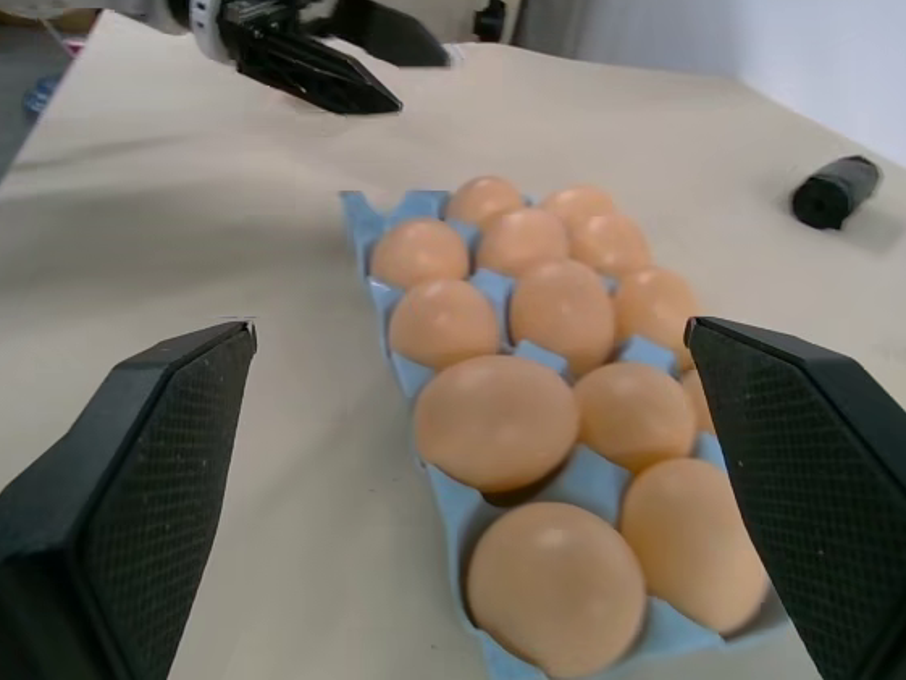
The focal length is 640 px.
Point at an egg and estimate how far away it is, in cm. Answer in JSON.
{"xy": [553, 579], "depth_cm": 16.1}
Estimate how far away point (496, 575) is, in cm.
16.9
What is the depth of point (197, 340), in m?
0.09
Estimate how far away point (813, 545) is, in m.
0.07
